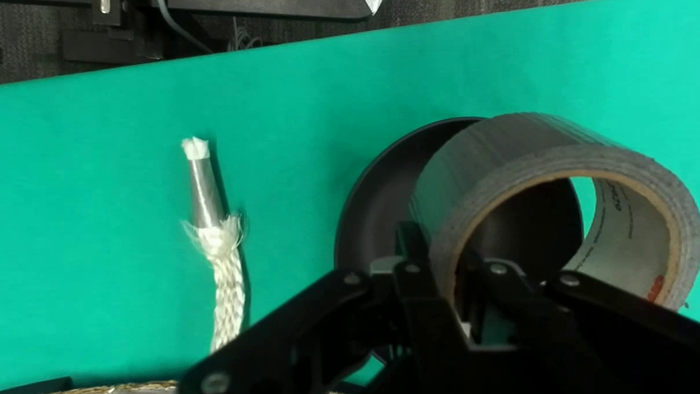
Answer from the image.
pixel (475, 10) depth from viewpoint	120.1 cm
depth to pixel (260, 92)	30.7 cm
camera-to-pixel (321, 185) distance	32.1 cm
